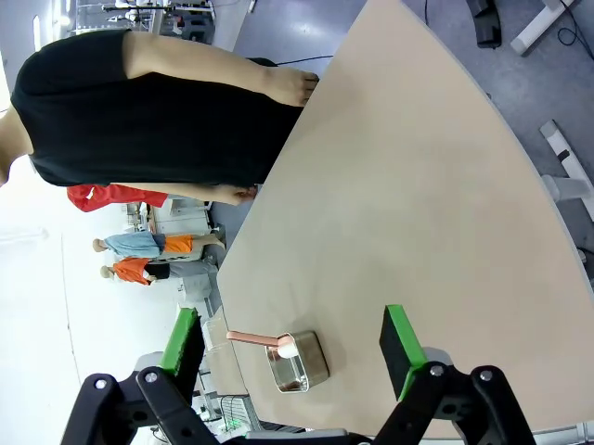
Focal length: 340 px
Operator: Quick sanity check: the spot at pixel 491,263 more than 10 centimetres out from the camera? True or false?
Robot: true
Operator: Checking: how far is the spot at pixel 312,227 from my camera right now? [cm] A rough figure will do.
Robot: around 63 centimetres
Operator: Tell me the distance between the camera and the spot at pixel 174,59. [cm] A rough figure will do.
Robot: around 49 centimetres
